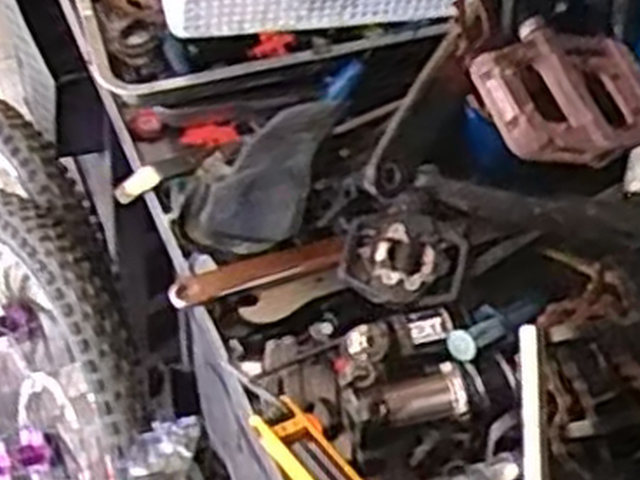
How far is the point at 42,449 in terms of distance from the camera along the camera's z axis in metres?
1.335

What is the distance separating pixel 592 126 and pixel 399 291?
0.767ft

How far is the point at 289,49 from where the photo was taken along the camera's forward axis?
959mm

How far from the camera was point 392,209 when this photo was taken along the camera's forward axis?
2.804 feet

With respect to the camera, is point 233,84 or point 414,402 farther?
point 233,84

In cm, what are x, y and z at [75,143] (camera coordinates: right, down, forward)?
(-31.0, -12.2, 132.3)

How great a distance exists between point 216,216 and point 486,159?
247 mm

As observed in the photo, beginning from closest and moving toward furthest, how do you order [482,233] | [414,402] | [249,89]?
1. [414,402]
2. [482,233]
3. [249,89]

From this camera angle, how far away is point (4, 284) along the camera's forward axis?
1531 millimetres

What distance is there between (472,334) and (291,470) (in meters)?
0.170

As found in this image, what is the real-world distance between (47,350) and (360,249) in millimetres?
805

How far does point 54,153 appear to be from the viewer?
4.184ft

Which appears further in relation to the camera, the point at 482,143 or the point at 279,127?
the point at 482,143

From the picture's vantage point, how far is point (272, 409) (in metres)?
0.762

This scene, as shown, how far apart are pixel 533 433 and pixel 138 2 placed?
53.4cm

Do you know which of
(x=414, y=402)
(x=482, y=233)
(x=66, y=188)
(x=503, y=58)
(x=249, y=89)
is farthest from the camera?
(x=66, y=188)

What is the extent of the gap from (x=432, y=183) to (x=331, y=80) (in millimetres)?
169

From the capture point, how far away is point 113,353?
3.525ft

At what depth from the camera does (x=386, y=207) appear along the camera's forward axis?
85.2cm

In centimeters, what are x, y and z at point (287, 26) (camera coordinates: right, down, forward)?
(-2.8, -18.5, 91.8)

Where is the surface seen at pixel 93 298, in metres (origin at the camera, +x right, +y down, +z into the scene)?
(-0.240, 0.062, 1.101)

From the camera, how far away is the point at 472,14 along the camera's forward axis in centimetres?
86.1

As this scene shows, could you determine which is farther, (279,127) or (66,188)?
(66,188)
